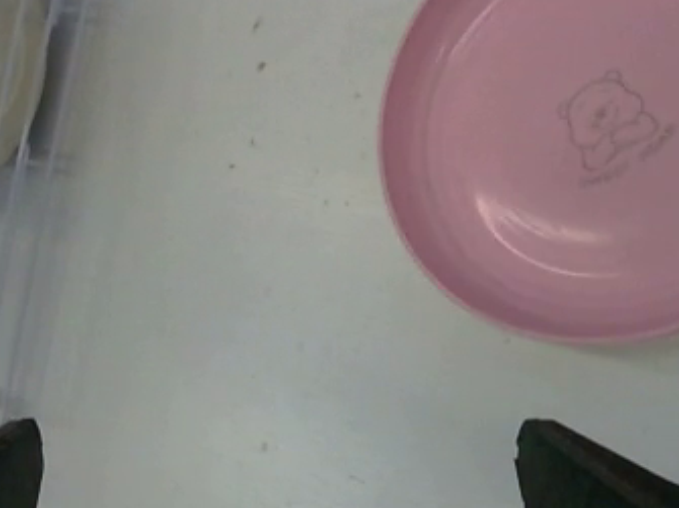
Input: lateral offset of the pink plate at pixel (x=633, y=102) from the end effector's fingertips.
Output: Just about 15.8 cm right.
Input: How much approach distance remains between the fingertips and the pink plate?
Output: 22.0 cm from the fingertips.
